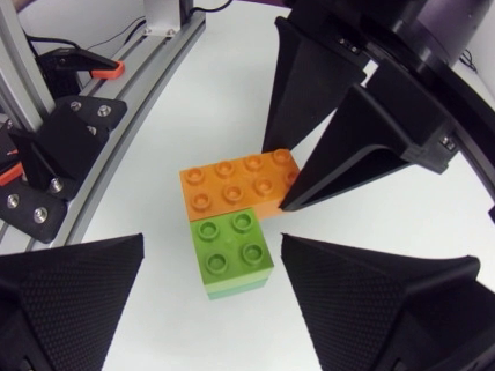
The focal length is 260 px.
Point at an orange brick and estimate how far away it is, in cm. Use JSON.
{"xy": [241, 184], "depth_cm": 13.5}
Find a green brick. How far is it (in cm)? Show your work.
Location: (235, 262)
Opposite edges: (198, 259), (264, 242)
Span in pixels = sqrt((264 - 198)^2 + (259 - 242)^2) = 68 px
Physical span ≈ 3.0 cm
Distance = focal length * physical span / span in pixels = 260 * 3.0 / 68 = 11.5 cm
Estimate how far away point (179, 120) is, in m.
0.30
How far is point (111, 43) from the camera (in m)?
1.14
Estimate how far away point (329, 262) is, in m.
0.08
